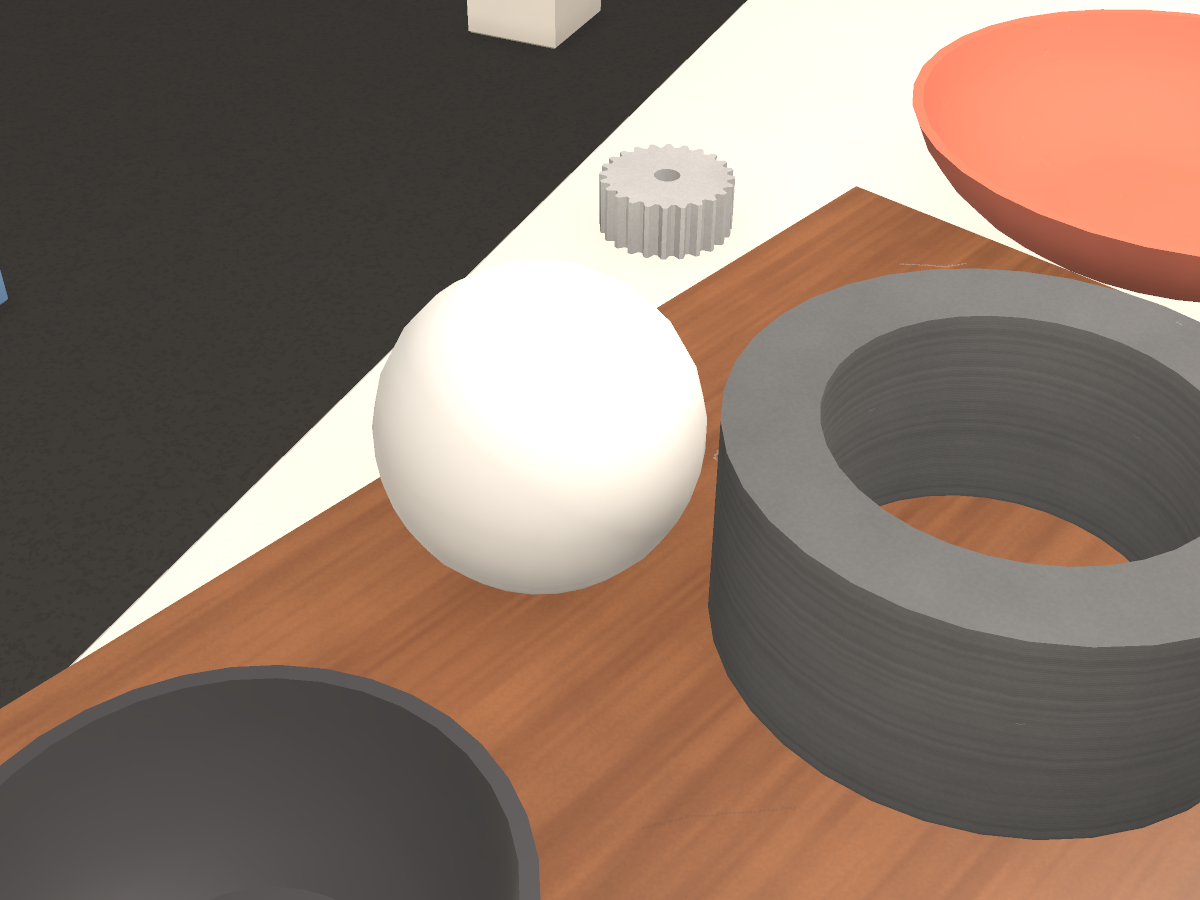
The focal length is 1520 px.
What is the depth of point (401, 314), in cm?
203.0
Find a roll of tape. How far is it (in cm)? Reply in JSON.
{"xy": [939, 626], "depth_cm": 24.3}
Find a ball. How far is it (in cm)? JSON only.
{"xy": [539, 426], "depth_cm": 27.2}
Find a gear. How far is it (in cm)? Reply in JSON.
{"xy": [666, 201], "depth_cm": 41.5}
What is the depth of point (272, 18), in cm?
281.2
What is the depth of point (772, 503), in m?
0.265
